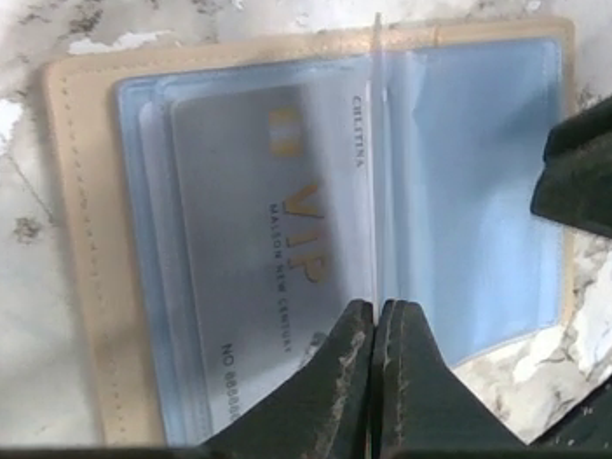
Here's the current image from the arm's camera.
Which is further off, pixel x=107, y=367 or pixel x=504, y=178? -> pixel x=504, y=178
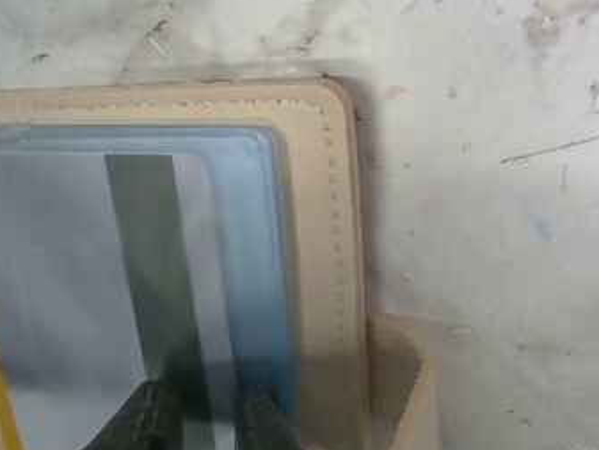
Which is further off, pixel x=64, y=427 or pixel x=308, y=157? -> pixel x=64, y=427
